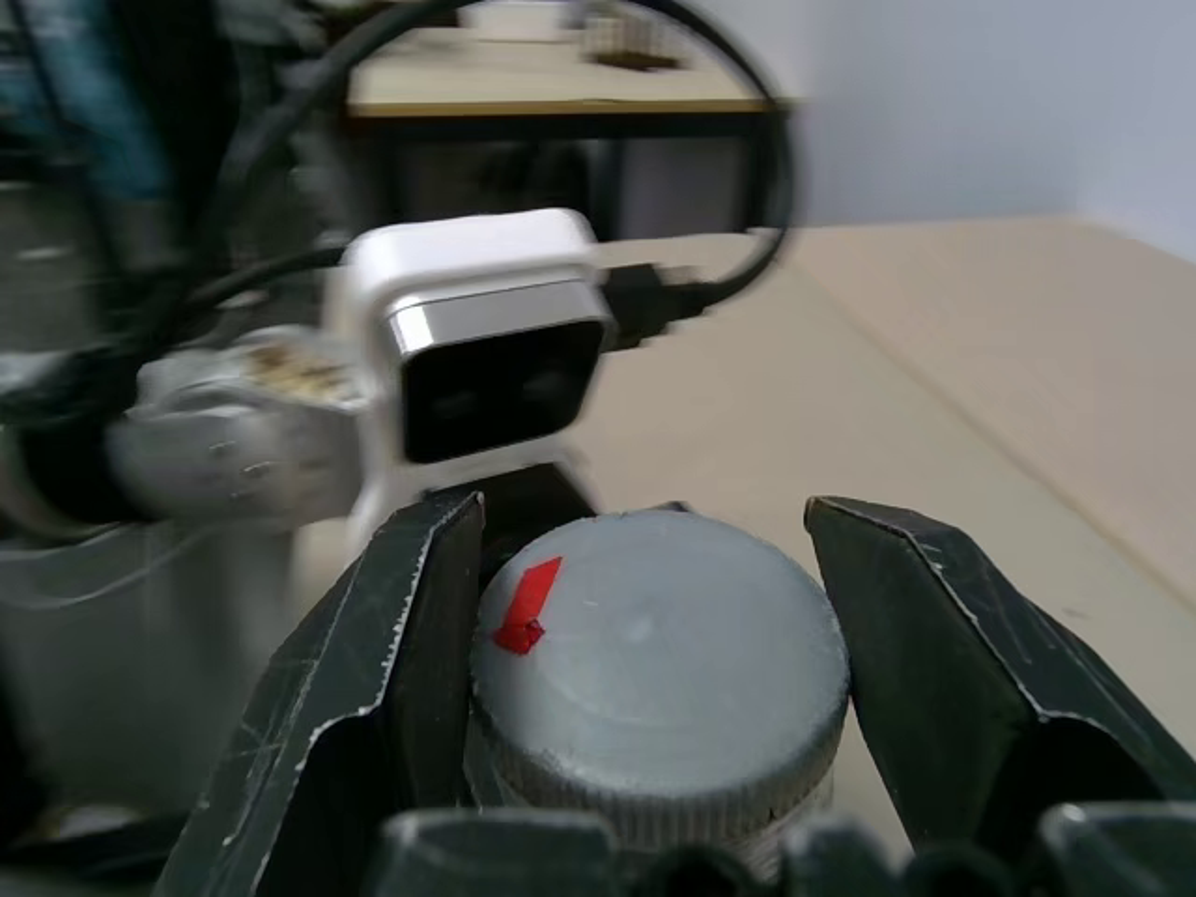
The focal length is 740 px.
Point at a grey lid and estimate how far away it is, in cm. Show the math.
Pixel: (675, 705)
Edge pixels: (476, 698), (846, 657)
Size in the image = sqrt((846 - 476)^2 + (698 - 657)^2) = 372 px
True size ≈ 4.4 cm
Depth = focal length * true size / size in the image = 740 * 4.4 / 372 = 8.8 cm
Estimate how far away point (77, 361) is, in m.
0.24
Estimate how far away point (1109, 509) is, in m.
0.38
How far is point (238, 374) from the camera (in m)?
0.23
